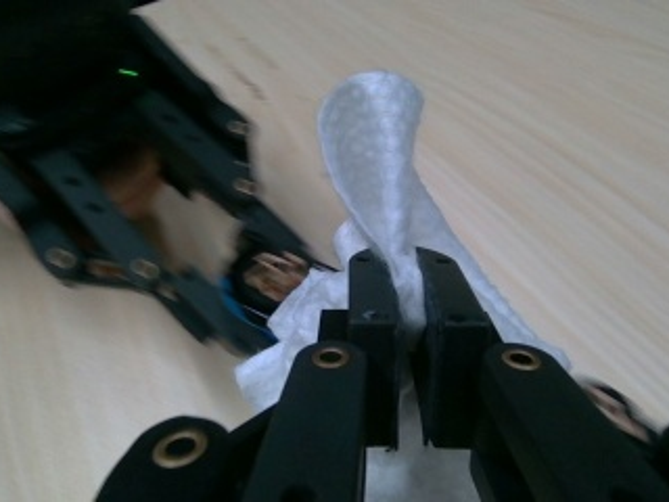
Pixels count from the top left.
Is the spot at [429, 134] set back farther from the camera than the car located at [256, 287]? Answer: yes
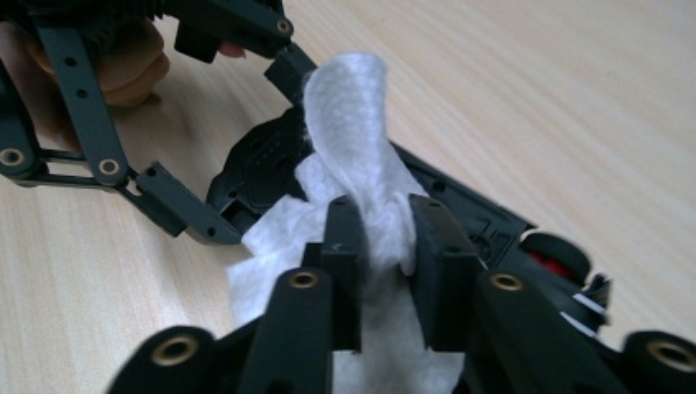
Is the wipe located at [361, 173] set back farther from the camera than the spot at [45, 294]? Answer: no
